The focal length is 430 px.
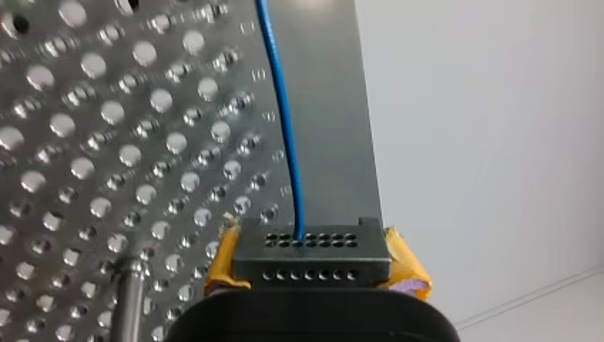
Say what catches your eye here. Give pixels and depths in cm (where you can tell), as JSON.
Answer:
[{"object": "black perforated block", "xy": [311, 257], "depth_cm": 10.6}, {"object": "cable", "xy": [285, 128]}]

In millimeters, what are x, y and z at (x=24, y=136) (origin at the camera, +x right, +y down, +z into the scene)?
(-111, -19, 172)

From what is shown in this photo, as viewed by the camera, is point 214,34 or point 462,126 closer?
point 214,34

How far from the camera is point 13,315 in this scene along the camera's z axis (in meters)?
0.201

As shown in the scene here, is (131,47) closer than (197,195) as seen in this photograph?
Yes

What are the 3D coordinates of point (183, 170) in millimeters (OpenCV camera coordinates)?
(-55, -6, 196)

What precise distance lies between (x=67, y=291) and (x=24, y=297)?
0.059ft

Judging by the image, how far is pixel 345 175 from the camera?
221 mm

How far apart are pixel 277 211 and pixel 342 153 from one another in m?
0.044

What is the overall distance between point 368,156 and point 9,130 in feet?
0.518

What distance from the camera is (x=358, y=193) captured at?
228 mm

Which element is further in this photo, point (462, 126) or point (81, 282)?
point (462, 126)

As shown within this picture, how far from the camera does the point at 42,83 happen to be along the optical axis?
0.545 feet

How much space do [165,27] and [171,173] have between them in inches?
2.44

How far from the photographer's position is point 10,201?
180mm

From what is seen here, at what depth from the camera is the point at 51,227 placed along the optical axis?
0.621 ft

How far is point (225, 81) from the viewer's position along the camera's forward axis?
185 mm

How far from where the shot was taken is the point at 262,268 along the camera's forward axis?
0.354 feet
